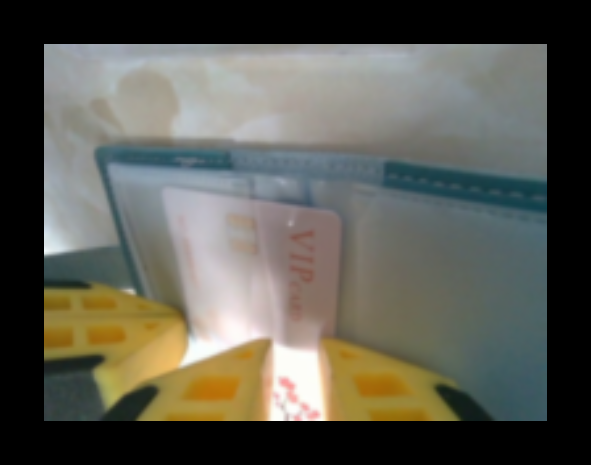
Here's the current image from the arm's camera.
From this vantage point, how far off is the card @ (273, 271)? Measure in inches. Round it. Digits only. 3
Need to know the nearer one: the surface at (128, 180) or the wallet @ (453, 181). wallet @ (453, 181)
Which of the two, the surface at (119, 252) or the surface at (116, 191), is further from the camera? surface at (119, 252)
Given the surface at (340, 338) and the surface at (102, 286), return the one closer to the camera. surface at (340, 338)
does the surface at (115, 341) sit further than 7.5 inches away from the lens no
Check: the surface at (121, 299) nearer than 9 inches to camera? yes
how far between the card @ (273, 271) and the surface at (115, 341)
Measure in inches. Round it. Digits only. 2
